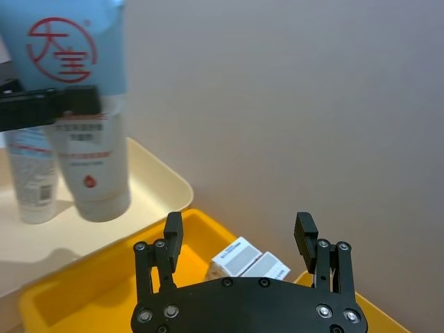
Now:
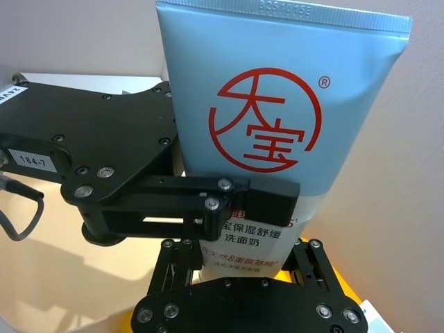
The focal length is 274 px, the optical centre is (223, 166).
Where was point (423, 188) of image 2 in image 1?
[263, 136]
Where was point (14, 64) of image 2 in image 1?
out of view
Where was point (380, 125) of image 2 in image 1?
[228, 98]
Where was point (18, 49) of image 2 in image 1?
out of view
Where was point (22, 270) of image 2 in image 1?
out of view
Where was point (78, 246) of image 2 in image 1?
out of view
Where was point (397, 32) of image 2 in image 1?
out of view
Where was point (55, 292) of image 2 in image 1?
out of view
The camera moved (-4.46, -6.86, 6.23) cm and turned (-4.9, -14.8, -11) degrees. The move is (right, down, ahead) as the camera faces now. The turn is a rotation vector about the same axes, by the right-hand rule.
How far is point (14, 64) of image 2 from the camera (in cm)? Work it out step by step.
Match in image 1: out of view, so can't triangulate
Depth ≈ 56.5 cm
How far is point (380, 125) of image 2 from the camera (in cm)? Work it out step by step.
Match in image 1: (228, 98)
Lens distortion: small
Without the rotation = (228, 98) rotated by (4.9, 14.8, 11) degrees = (318, 78)
Disparity in x = 318 - 380 = -62 px
Pixels from centre = 318 - 223 = 95 px
Depth = (focal length × move right - pixels from centre × move ahead) / disparity = (274 × (-4.46) - 95 × 6.23) / (-62) = (-1222.04 - 591.85) / (-62) = -1813.89 / (-62) = 29.3 cm
